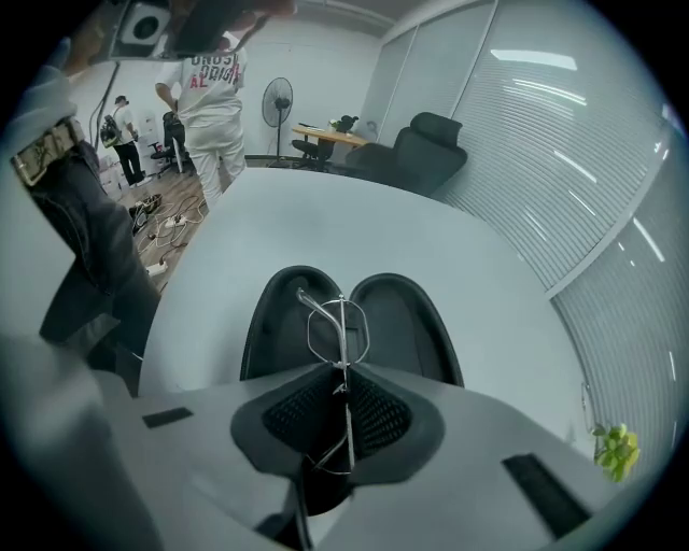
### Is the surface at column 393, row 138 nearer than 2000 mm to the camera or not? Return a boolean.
true

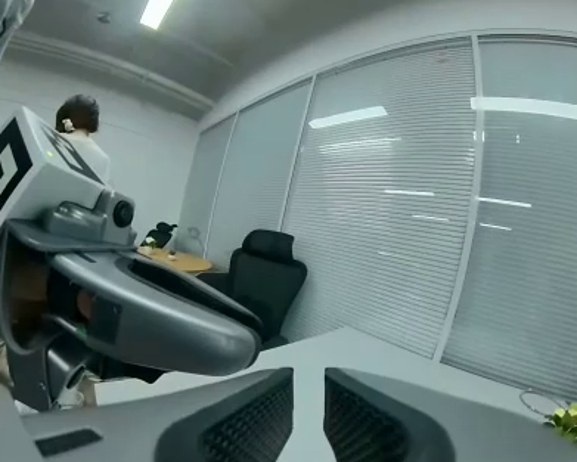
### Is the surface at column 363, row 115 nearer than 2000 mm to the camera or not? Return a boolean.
true

